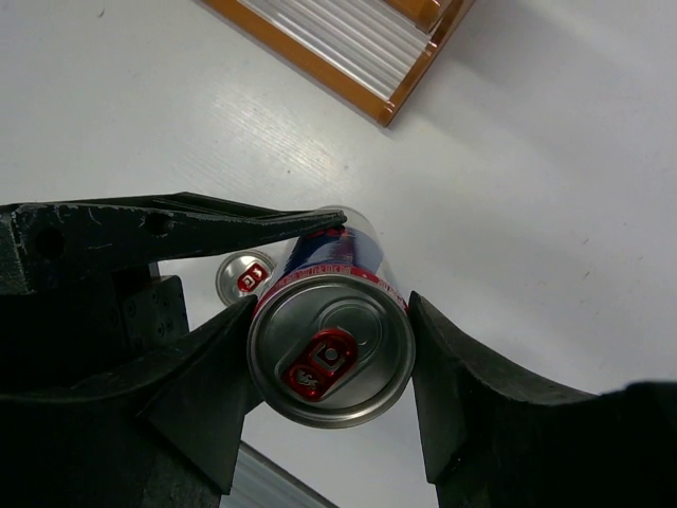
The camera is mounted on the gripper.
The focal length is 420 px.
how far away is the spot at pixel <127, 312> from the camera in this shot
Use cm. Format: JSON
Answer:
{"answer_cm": 15.3}
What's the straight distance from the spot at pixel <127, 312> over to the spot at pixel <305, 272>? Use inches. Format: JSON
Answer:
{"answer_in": 3.0}
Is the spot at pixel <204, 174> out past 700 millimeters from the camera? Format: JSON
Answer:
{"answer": false}
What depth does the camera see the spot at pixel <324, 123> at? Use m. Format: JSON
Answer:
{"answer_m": 0.457}
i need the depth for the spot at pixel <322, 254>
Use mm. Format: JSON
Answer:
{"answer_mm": 142}
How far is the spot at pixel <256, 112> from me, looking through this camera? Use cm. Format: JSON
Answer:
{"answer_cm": 45.9}
